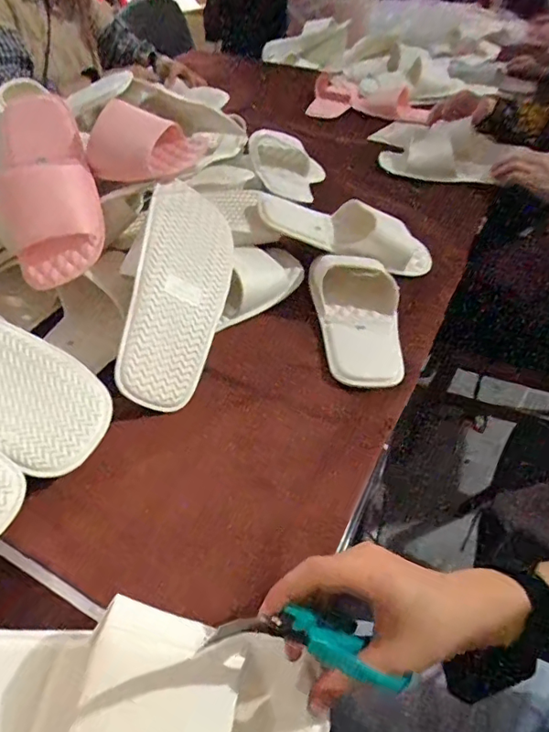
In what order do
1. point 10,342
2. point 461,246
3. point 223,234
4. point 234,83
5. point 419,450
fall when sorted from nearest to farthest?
point 10,342
point 223,234
point 461,246
point 419,450
point 234,83

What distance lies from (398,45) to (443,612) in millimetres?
1296

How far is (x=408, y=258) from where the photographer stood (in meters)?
0.689

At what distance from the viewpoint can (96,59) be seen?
129.5cm

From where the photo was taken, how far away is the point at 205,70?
7.375 ft

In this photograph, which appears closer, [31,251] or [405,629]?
[405,629]

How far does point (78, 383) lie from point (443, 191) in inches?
30.59

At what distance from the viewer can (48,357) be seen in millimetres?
487

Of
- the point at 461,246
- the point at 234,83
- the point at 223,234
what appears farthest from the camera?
the point at 234,83

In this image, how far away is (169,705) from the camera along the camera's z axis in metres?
0.287

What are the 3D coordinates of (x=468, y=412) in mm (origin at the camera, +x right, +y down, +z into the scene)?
(466, 111, 1228)

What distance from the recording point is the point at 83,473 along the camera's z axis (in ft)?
1.469

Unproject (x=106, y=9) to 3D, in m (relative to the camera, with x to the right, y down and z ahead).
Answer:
(-0.414, -0.878, 1.261)

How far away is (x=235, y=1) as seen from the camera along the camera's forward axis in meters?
1.832

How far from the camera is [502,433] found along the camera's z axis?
1.225m

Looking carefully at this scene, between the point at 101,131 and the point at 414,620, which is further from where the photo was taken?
the point at 101,131

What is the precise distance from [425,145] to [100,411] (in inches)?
31.84

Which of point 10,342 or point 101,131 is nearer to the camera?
point 10,342

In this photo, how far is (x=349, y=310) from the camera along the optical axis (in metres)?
0.617

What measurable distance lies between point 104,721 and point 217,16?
2.246 m

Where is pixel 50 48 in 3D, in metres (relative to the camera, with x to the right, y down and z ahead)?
(-0.509, -0.723, 1.165)

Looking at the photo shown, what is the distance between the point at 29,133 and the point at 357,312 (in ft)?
1.419

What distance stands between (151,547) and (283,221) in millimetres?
421
